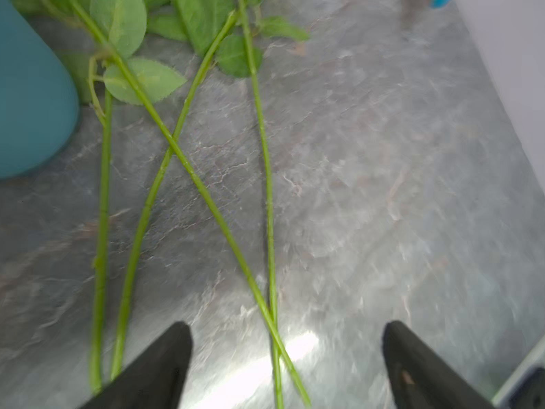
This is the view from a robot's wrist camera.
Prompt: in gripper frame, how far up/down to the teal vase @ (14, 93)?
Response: up by 82 millimeters

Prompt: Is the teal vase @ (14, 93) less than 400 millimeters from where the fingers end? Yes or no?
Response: yes

